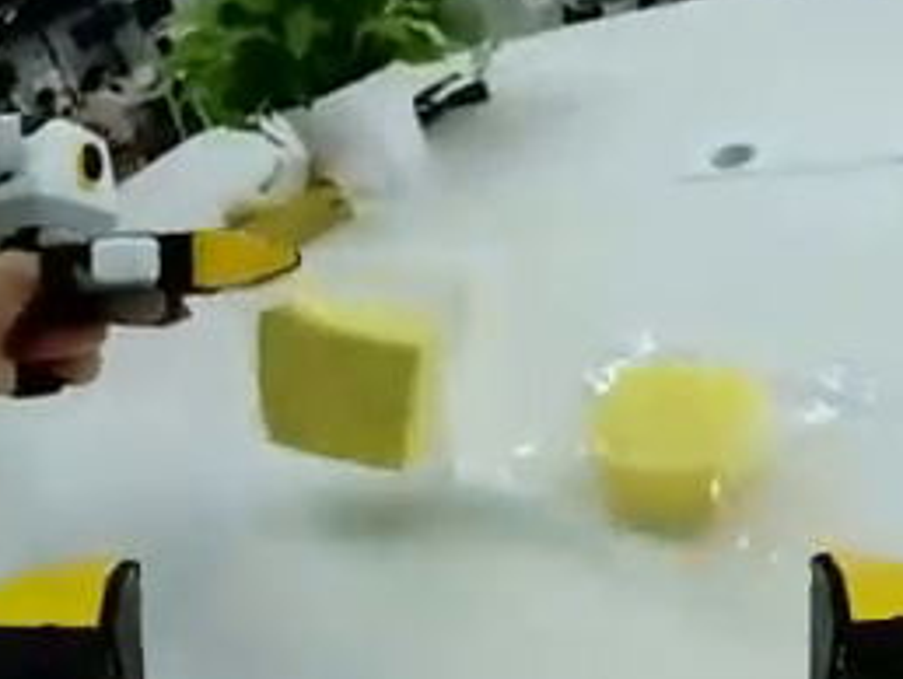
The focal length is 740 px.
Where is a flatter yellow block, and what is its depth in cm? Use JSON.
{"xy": [348, 369], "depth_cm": 33.3}
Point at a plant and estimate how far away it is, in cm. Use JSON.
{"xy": [334, 8], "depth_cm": 76.8}
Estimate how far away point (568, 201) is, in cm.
63.5
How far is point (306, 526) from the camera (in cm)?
39.6
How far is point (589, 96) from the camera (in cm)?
86.4
